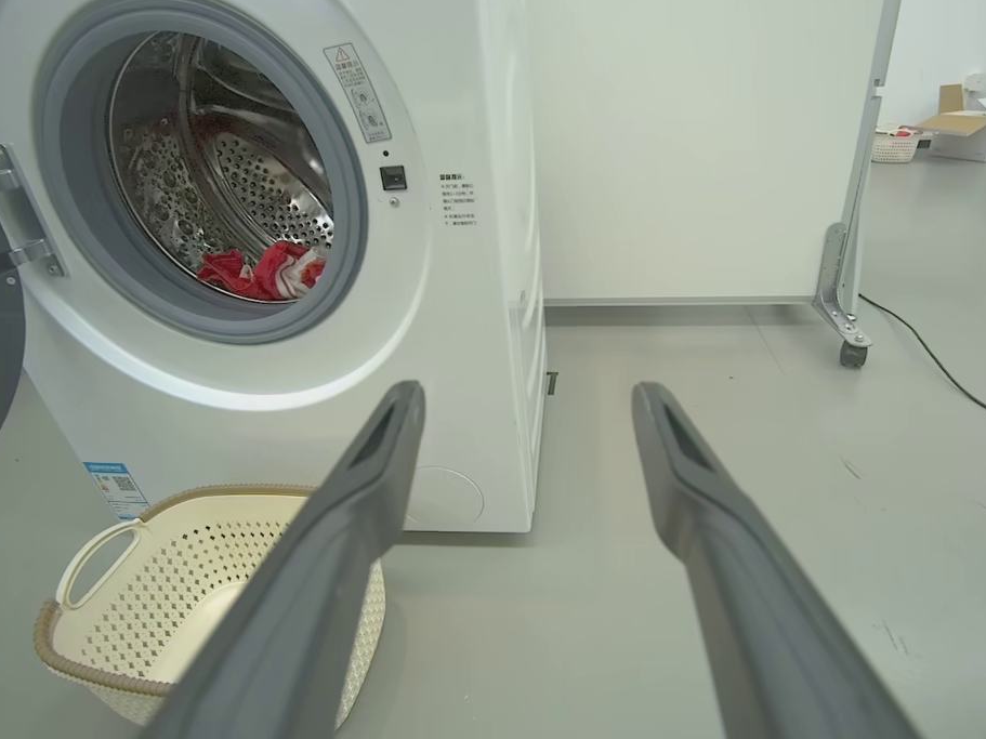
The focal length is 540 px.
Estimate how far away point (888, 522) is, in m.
0.649
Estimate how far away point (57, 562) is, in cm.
68.0
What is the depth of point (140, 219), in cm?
57.1
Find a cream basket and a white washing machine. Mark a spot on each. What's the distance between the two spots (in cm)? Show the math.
Cream basket: at (139, 598), depth ≈ 52.8 cm
White washing machine: at (464, 284), depth ≈ 47.3 cm
Gap across the image ≈ 45.6 cm
Depth gap = 52.8 − 47.3 = 5.5 cm
Distance = √(gap across the image² + depth gap²) = √(45.6² + 5.5²) = 45.9 cm
